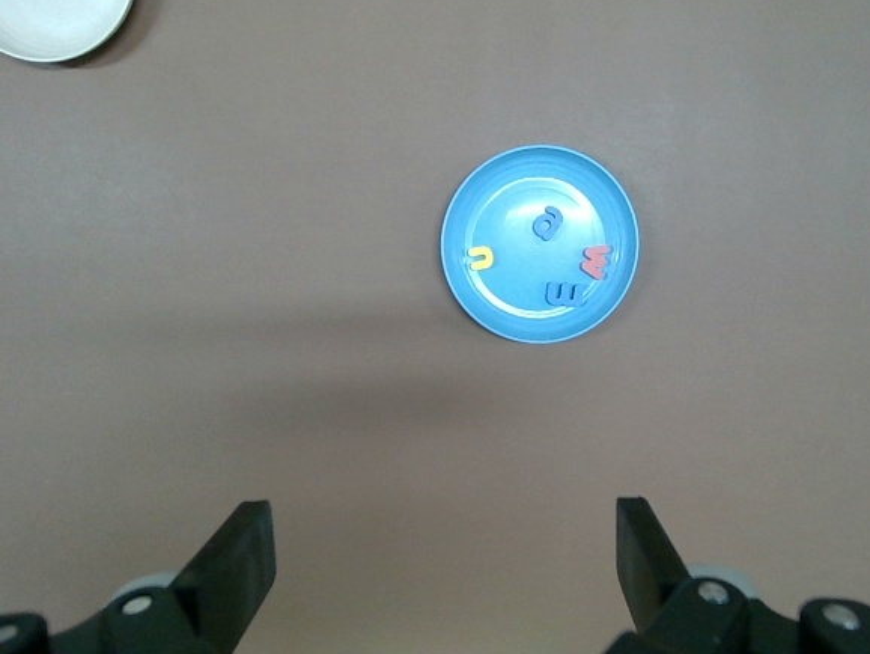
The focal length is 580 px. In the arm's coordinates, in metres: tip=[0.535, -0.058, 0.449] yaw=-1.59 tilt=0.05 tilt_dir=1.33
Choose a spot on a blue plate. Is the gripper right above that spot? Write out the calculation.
Blue plate: pixel (512, 315)
Spot straight below the gripper: (492, 308)
Offset right in the picture ≈ 0.020 m
Offset up in the picture ≈ -0.009 m
Picture right, in the arm's axes = (cos(yaw), sin(yaw)) = (cos(-1.59), sin(-1.59)) = (-0.019, -1.000)
Picture up, in the arm's axes = (-sin(yaw), cos(yaw)) = (1.000, -0.019)
Move = offset right × picture right + offset up × picture up = 0.020 × (-0.019, -1.000) + (-0.009) × (1.000, -0.019) = (-0.009, -0.020) m
New position = tip + move = (0.535, -0.058) + (-0.009, -0.020) = (0.526, -0.078) m
Length of the move = √((-0.009)² + (-0.020)²) = 0.022 m
Lined up (within 0.02 m)? 0.022 ≥ 0.02, so no
